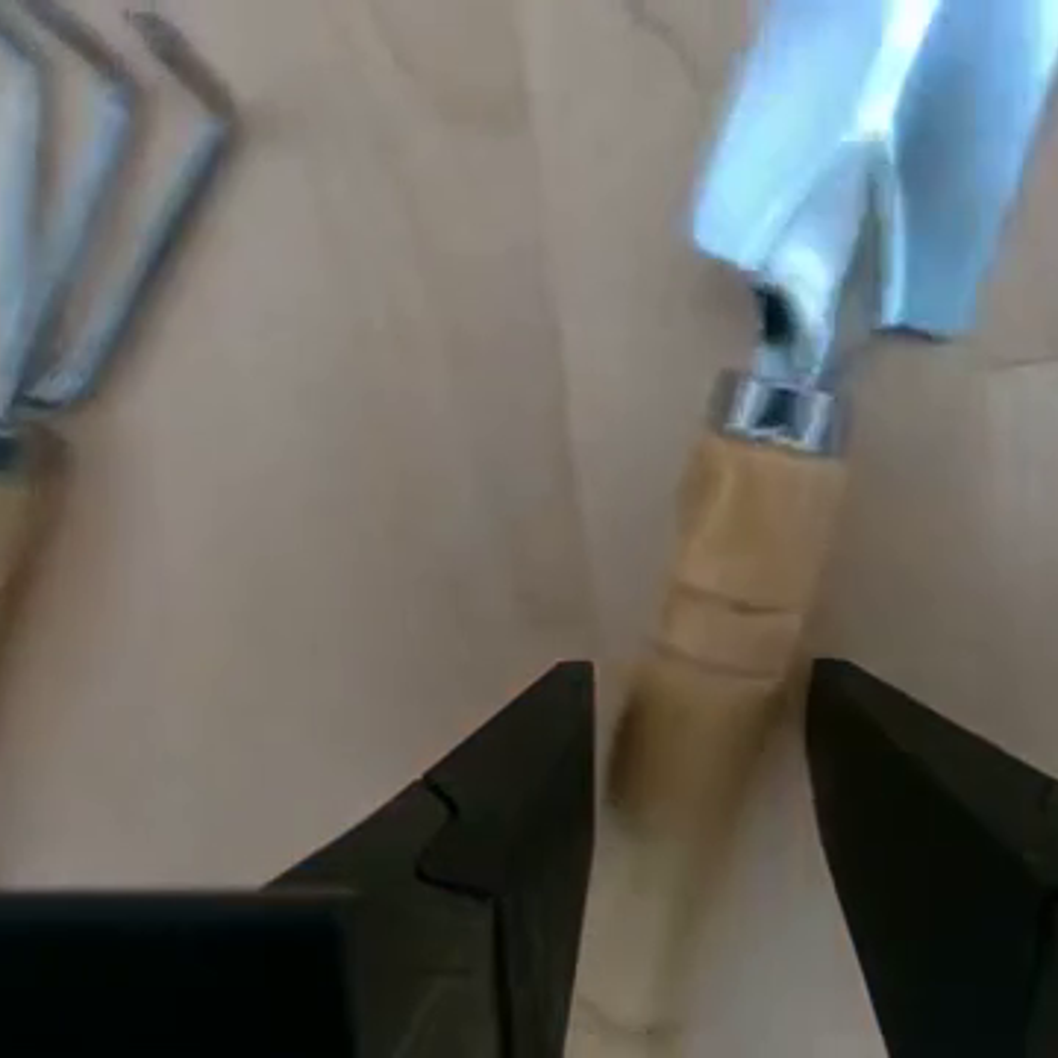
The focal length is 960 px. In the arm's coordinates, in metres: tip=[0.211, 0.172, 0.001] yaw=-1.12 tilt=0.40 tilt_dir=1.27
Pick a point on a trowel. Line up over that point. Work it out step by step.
Trowel: pixel (792, 383)
Spot straight below the gripper: (693, 696)
Offset right in the picture ~ 0.010 m
Offset up in the picture ~ 0.035 m
Picture right, in the arm's axes = (cos(yaw), sin(yaw)) = (cos(-1.12), sin(-1.12)) = (0.436, -0.900)
Picture up, in the arm's axes = (-sin(yaw), cos(yaw)) = (0.900, 0.436)
Move = offset right * picture right + offset up * picture up = 0.010 * (0.436, -0.900) + 0.035 * (0.900, 0.436) = (0.036, 0.006) m
New position = tip + move = (0.211, 0.172) + (0.036, 0.006) = (0.247, 0.178) m
Length of the move = sqrt(0.036**2 + 0.006**2) = 0.036 m
Lined up before the move (within 0.02 m)? 0.036 >= 0.02, so no
